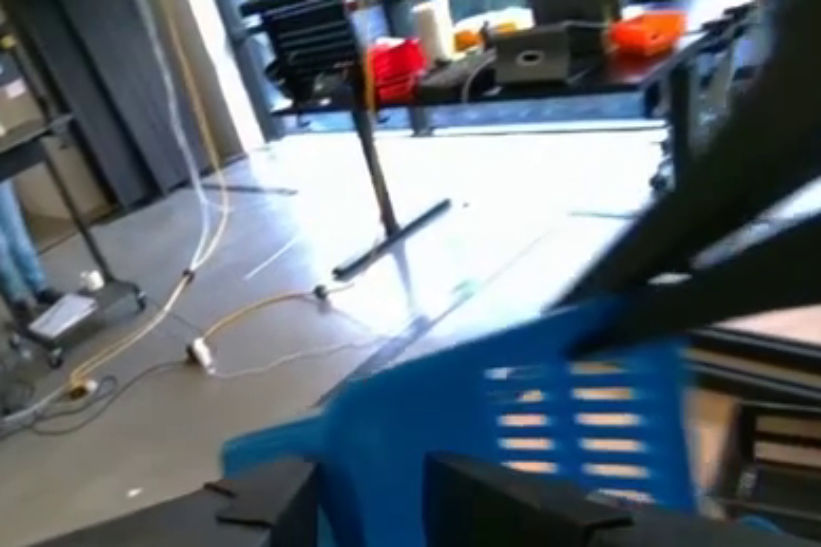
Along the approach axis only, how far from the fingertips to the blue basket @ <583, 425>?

5 centimeters.

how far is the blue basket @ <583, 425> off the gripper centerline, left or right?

Estimate: 5 centimeters right.

